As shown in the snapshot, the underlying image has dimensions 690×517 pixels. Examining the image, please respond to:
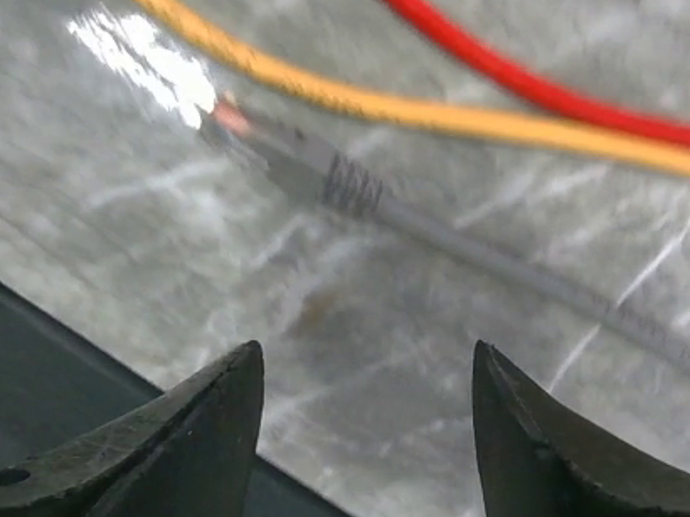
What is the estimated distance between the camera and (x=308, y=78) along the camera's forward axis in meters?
0.152

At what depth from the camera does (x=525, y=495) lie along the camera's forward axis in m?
0.088

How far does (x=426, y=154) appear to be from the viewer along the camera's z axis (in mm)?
158

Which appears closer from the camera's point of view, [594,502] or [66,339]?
[594,502]

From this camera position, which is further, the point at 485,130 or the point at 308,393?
the point at 308,393

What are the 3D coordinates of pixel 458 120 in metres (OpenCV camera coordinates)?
(0.026, -0.032, 0.152)

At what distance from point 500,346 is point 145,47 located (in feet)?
0.372

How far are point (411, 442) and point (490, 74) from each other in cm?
10.1

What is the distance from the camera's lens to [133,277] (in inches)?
6.72

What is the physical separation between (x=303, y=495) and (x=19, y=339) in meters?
0.088

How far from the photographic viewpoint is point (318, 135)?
6.21 inches

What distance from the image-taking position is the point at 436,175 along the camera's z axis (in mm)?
160

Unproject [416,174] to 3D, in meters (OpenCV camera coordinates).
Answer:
(0.017, -0.020, 0.160)

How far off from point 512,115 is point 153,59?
83 millimetres

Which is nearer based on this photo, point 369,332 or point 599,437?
point 599,437

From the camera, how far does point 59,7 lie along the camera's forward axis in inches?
5.91

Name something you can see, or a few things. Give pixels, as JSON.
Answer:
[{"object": "yellow cable", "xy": [391, 110]}]

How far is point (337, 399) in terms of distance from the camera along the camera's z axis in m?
0.181
